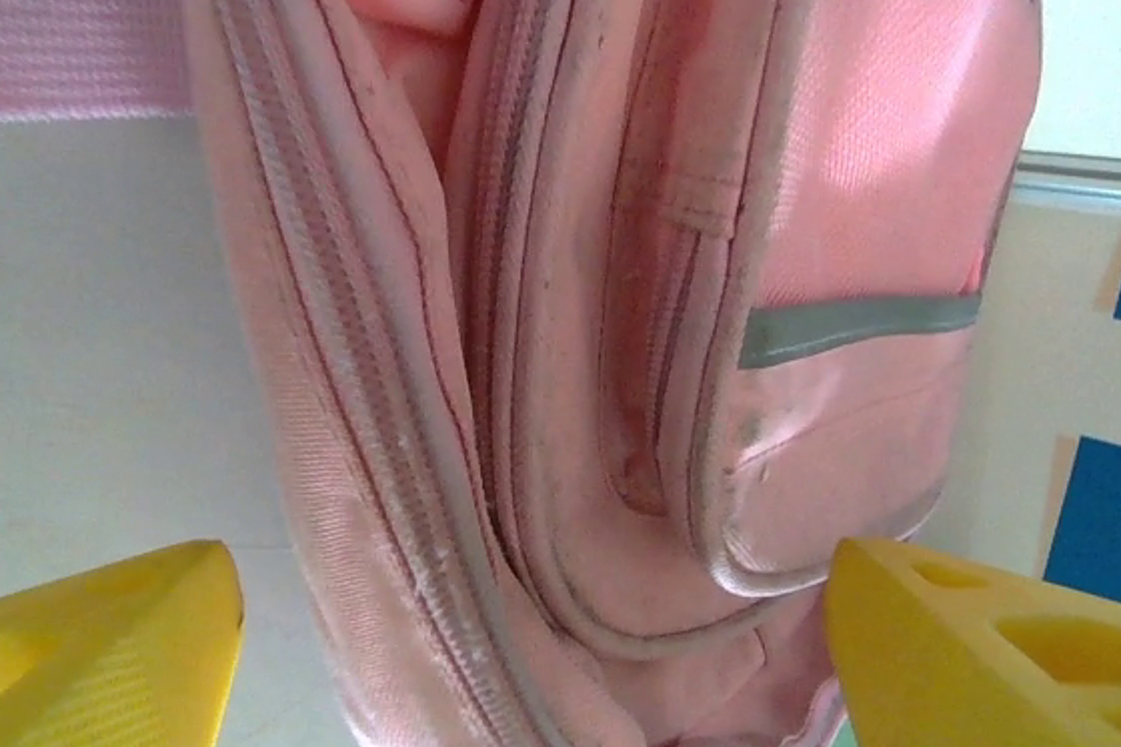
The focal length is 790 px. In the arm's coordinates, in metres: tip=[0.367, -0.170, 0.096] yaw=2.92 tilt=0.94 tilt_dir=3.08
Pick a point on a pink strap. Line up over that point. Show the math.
Pink strap: pixel (5, 23)
Going straight down, the gripper lands at: (398, 516)
Error right in the image ~ -0.015 m
Error up in the image ~ 0.064 m
Image right, in the arm's axes = (cos(yaw), sin(yaw)) = (cos(2.92), sin(2.92)) = (-0.976, 0.220)
Image up, in the arm's axes = (-sin(yaw), cos(yaw)) = (-0.220, -0.976)
Move = error right * image right + error up * image up = -0.015 * (-0.976, 0.220) + 0.064 * (-0.220, -0.976) = (0.001, -0.066) m
Goal = tip + move = (0.367, -0.170) + (0.001, -0.066) = (0.368, -0.236) m
Distance to move = sqrt(0.001**2 + (-0.066)**2) = 0.066 m
Already lined up (within 0.02 m)? 0.066 >= 0.02, so no
